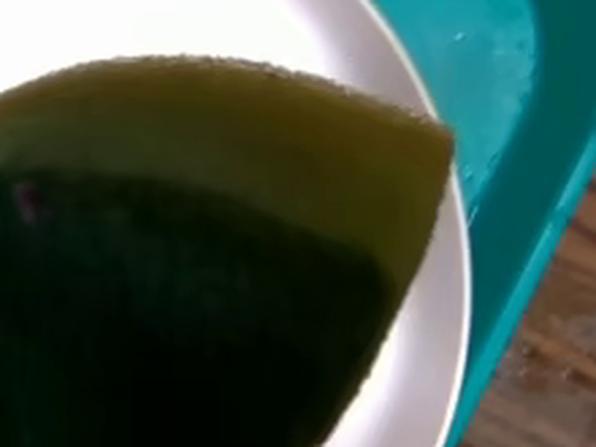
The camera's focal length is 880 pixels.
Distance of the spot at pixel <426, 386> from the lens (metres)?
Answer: It's about 0.19 metres away.
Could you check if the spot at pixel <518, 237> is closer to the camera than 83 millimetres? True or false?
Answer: false
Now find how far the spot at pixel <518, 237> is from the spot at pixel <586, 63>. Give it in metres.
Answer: About 0.04 metres apart.
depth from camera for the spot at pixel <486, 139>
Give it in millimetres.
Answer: Its depth is about 203 millimetres.
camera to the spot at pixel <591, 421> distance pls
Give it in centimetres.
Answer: It's roughly 21 centimetres from the lens.
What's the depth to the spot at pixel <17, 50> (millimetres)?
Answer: That's 194 millimetres.
